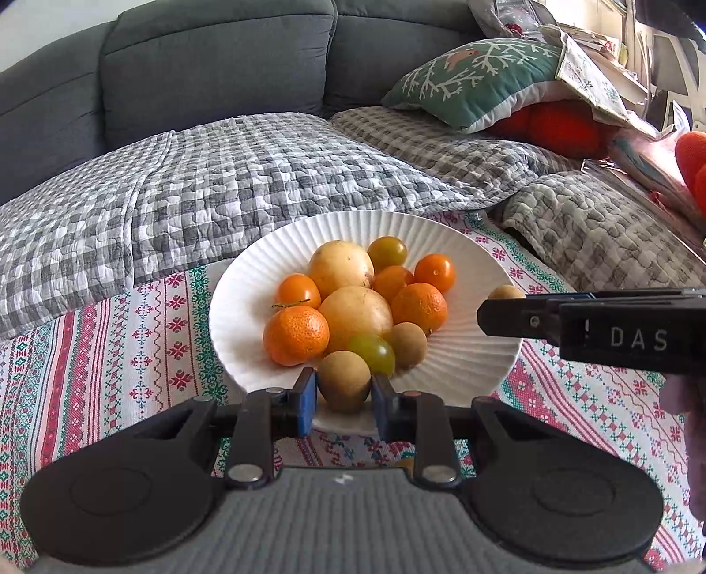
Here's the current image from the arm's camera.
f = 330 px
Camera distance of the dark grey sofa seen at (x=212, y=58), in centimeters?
Looks like 54.6cm.
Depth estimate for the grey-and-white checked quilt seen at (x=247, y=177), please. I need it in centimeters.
Somewhere near 32.3cm.
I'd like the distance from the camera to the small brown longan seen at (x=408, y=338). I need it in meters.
The depth is 0.188m.
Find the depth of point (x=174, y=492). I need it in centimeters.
Looks like 5.0cm.
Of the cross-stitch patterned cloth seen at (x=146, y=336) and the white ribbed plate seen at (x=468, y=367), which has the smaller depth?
The white ribbed plate is closer.
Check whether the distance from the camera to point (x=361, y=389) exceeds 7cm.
Yes
